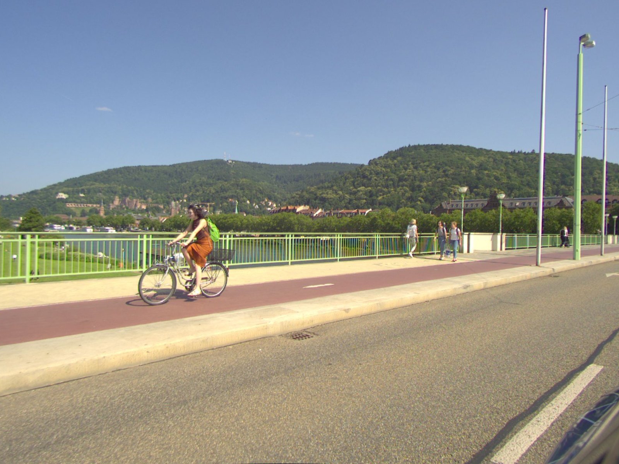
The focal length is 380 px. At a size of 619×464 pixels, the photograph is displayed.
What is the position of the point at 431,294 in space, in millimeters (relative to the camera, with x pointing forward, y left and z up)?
(8679, -2656, -1313)

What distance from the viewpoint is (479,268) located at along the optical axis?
1352 cm

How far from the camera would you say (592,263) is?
755 inches

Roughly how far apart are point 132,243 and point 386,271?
7.29 m

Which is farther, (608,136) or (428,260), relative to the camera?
(608,136)

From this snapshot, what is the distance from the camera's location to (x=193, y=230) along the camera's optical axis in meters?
6.91

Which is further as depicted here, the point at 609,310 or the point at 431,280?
the point at 431,280

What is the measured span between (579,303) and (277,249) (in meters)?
7.82

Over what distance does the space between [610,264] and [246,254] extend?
710 inches

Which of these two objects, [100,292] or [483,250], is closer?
[100,292]

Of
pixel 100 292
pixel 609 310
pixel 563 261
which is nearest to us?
pixel 100 292

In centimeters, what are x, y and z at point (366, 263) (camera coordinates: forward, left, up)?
(1392, -203, -109)

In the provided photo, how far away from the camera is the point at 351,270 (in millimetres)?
11889

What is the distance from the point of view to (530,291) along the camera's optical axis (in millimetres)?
10168

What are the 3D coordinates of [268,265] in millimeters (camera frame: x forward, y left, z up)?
(12263, 1337, -1044)

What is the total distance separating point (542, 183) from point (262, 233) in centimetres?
1151

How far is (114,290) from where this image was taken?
7184mm

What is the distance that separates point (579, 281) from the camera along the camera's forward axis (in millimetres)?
12493

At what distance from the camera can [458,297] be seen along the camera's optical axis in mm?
8959

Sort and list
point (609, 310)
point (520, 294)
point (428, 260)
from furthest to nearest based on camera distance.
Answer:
1. point (428, 260)
2. point (520, 294)
3. point (609, 310)

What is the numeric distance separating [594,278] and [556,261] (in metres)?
4.52

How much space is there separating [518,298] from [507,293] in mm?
873

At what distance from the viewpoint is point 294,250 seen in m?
13.0
